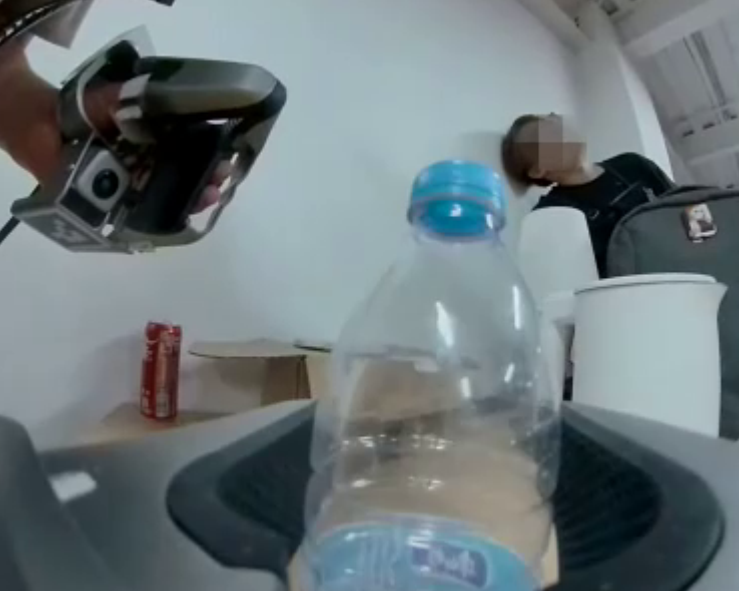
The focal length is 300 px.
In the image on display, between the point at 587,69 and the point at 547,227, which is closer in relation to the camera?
the point at 547,227

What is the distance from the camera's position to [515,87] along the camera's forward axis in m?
0.92

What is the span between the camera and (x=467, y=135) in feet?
2.58

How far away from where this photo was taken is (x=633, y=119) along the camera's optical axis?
36.45 inches

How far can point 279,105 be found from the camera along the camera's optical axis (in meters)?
0.15

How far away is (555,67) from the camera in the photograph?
1.09m

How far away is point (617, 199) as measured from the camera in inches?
23.46

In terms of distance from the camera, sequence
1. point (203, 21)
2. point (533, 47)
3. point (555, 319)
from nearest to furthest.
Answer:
point (555, 319) → point (203, 21) → point (533, 47)

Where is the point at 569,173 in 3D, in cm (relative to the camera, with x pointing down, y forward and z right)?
(-34.8, 69.7, 56.7)

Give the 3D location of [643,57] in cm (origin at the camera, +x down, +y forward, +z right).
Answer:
(-151.0, 105.5, 168.1)

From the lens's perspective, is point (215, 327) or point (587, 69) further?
point (587, 69)

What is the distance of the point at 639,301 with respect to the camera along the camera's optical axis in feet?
0.56

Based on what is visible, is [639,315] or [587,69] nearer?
[639,315]

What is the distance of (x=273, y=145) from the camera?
1.884ft

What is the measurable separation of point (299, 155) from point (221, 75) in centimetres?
49.2

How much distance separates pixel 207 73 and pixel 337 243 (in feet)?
1.58

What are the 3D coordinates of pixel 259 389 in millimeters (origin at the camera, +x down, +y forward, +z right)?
(169, 543, -200)

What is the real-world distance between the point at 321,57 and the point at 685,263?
873mm

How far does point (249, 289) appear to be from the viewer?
547 millimetres

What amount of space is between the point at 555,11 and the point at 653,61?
1.32m

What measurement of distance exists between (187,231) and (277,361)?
266 mm

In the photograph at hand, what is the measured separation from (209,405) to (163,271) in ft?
0.78

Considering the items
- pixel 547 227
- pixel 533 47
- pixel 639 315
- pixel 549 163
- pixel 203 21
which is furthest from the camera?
pixel 533 47
